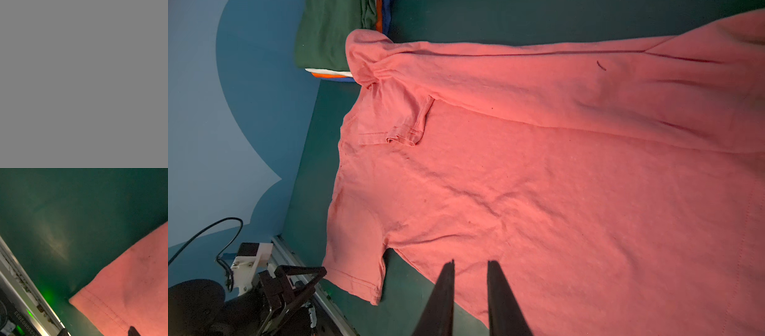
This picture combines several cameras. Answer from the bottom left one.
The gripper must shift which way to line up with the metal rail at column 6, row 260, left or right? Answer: left
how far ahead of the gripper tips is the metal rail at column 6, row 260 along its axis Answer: around 1.4 in
